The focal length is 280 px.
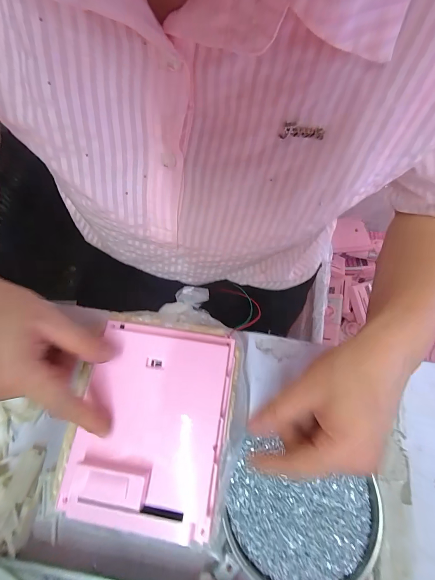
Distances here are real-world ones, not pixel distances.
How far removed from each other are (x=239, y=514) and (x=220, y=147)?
0.993 feet

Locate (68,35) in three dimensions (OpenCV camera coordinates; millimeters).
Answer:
(-80, -138, 149)

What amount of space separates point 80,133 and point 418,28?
19.4 centimetres

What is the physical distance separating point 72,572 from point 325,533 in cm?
22.5

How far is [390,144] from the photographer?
0.172 metres

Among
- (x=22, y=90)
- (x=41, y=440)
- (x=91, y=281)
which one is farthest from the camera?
(x=91, y=281)

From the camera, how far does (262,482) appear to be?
25.6 cm

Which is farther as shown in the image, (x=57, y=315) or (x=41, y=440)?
(x=41, y=440)

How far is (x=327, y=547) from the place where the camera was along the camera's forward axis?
0.235 metres

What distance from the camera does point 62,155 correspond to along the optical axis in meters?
0.189

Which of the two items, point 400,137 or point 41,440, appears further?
point 41,440

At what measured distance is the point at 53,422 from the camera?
28.9 centimetres

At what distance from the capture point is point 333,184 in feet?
0.633

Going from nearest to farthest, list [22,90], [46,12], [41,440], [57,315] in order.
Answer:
[46,12], [22,90], [57,315], [41,440]

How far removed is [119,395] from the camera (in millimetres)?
241

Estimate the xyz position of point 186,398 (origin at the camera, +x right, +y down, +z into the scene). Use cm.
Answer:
(-2.7, 9.6, 24.4)

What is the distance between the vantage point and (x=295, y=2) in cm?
11.1

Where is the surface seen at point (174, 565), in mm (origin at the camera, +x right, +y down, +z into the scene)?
(-39, 247, 247)

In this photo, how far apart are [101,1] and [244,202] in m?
0.130

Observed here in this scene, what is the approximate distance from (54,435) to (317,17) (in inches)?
14.90

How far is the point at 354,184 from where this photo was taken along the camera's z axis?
0.625 ft

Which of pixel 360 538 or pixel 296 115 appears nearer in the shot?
pixel 296 115

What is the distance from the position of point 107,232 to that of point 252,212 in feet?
0.483
